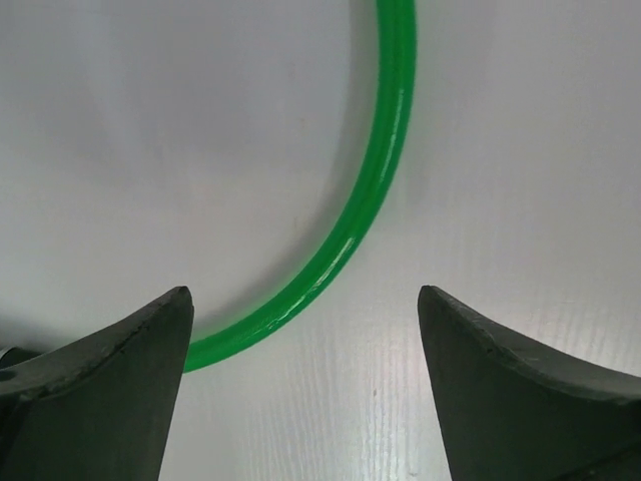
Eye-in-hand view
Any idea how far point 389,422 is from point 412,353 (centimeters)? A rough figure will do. 4
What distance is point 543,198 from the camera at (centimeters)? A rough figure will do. 16
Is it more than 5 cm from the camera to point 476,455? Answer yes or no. yes
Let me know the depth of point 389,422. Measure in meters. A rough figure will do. 0.20
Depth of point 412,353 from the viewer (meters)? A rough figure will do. 0.19
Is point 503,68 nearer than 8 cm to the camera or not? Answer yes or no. no
